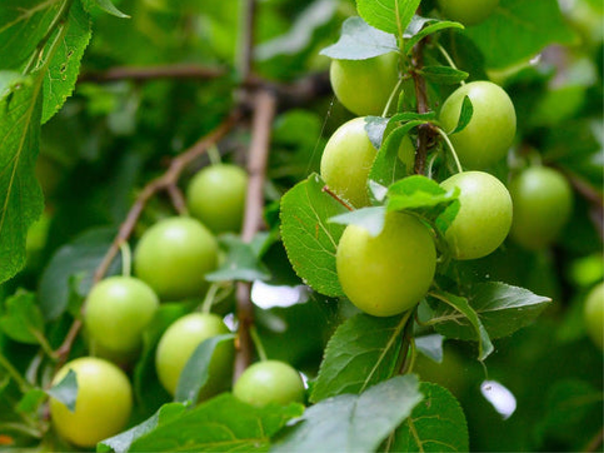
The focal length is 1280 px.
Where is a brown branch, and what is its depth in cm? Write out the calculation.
Position in the image: (254, 218)
Endpoints: (239, 376), (264, 90)
Span in pixels = sqrt((264 - 239)^2 + (376 - 90)^2) = 287 px
Real span: about 12.4 cm
Depth = focal length * real span / span in pixels = 1280 * 12.4 / 287 = 55.3 cm
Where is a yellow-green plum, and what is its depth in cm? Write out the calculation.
Position in the image: (387, 264)
Endpoints: (348, 297), (429, 230)
Span in pixels = sqrt((429 - 348)^2 + (297 - 230)^2) = 105 px
Real span: about 2.9 cm
Depth = focal length * real span / span in pixels = 1280 * 2.9 / 105 = 35.4 cm
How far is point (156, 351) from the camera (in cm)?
48.6
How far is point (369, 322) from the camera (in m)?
0.377
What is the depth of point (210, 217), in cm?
56.2
